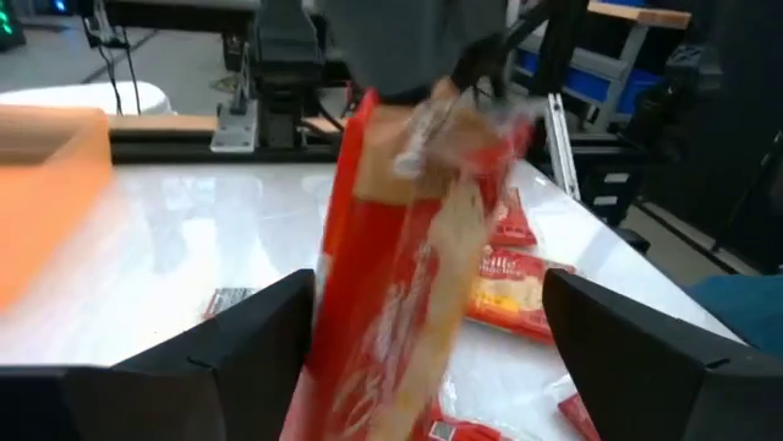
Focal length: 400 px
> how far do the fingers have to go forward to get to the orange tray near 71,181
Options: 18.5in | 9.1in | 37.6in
9.1in
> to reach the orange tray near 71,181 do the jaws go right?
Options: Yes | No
No
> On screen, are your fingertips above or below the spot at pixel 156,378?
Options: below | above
above
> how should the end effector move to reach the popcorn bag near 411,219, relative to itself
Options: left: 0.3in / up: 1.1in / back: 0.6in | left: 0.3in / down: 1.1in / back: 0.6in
left: 0.3in / up: 1.1in / back: 0.6in
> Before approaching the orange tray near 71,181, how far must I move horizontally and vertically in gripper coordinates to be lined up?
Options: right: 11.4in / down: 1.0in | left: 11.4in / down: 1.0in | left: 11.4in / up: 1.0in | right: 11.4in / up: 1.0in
left: 11.4in / down: 1.0in
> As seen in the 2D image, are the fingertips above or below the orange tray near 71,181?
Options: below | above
below
